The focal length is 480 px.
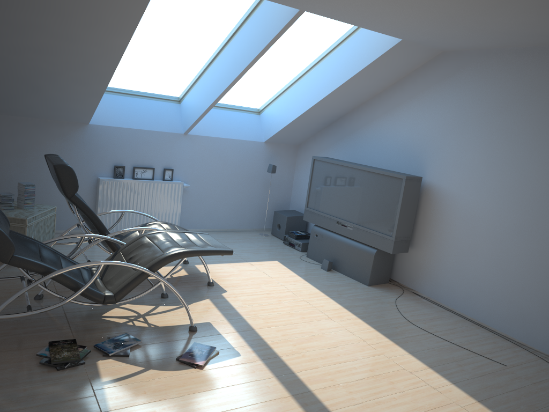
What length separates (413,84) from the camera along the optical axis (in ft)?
19.7

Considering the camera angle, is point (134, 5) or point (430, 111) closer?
point (134, 5)

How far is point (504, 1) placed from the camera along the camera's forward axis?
3431mm

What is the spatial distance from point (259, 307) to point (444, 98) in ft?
10.6

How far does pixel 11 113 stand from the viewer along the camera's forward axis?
578cm

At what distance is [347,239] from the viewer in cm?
631

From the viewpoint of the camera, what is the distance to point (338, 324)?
4.69m

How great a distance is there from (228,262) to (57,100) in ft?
9.31

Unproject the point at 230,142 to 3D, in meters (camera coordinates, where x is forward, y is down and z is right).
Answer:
(7.46, -0.99, -0.69)

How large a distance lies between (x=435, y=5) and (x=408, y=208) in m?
2.55

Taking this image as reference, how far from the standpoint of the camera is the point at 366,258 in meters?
6.00

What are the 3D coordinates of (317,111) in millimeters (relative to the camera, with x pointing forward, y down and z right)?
(6851, -1363, 614)

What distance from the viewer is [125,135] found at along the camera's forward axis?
660cm

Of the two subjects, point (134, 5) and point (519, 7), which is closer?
point (519, 7)

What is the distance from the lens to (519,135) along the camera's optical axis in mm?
4823

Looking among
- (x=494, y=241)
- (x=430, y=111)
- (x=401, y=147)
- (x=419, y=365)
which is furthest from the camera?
(x=401, y=147)

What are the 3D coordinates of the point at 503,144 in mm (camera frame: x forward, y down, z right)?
(4966, -647, 2394)

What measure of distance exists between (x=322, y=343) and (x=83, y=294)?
205 centimetres

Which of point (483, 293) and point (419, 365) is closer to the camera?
point (419, 365)

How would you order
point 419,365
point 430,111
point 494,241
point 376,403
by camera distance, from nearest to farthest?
point 376,403 → point 419,365 → point 494,241 → point 430,111

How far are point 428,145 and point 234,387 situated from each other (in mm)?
3823

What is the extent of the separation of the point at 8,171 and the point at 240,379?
14.1 ft

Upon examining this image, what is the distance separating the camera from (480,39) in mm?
4768
